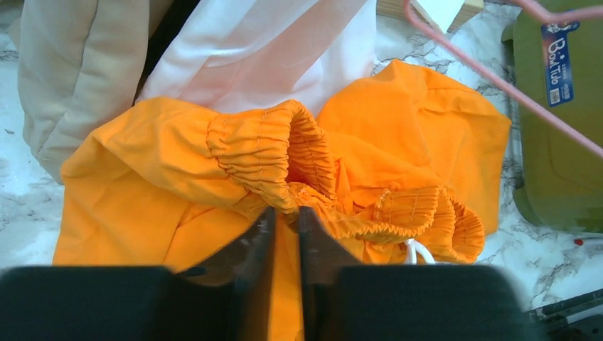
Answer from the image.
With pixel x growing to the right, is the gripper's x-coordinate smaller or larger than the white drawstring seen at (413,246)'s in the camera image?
smaller
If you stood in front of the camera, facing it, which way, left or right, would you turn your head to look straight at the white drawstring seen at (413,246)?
left
